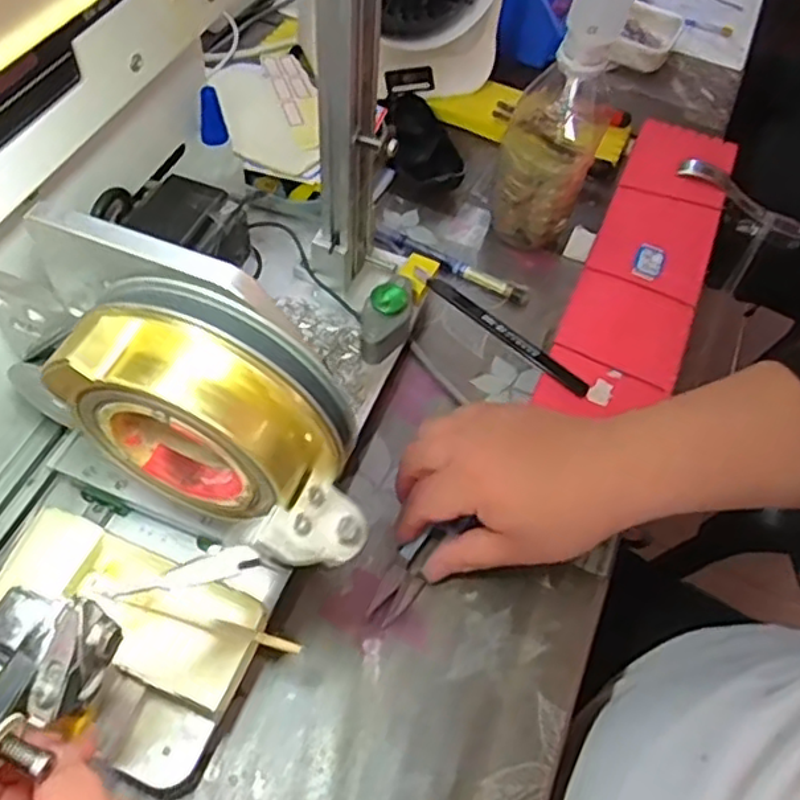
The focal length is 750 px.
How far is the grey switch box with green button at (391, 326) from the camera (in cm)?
49.1
